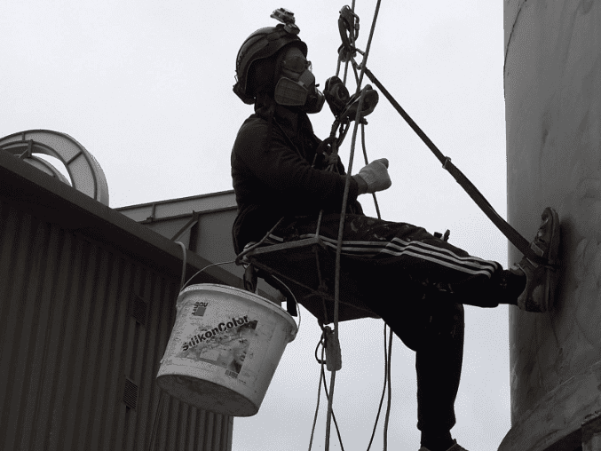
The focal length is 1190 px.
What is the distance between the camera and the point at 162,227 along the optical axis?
41.6 ft

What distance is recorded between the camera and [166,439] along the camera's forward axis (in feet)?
37.6

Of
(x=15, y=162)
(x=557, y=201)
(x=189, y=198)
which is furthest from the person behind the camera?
(x=189, y=198)

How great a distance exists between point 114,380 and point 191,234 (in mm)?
2152

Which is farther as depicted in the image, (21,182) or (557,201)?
(21,182)

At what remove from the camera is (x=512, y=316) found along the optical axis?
5.94 metres

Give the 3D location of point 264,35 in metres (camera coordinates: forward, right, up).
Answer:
(6.34, -0.19, 1.02)

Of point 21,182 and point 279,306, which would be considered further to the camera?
point 21,182

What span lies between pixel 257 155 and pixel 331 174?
1.31 ft

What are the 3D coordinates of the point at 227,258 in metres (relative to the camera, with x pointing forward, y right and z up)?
(12.11, -0.74, -0.34)

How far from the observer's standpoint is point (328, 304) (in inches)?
251

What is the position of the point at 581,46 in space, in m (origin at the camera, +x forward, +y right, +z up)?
(5.14, 1.23, 0.78)

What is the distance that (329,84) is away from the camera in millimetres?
6303

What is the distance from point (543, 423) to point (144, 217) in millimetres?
8550

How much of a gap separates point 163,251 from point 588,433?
7.23 meters

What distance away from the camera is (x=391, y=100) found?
20.3ft

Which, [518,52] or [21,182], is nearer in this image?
[518,52]

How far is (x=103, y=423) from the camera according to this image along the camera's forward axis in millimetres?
10573

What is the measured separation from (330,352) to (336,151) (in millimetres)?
1056

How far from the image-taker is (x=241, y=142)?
19.7ft

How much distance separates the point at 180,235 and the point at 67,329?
230 centimetres

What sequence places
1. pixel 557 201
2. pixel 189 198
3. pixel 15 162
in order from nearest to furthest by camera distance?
1. pixel 557 201
2. pixel 15 162
3. pixel 189 198

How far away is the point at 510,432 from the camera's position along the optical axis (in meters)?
5.21
